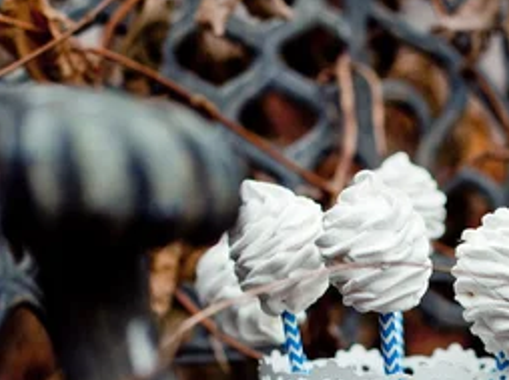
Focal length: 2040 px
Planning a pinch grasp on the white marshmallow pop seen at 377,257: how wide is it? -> roughly 3.7 centimetres
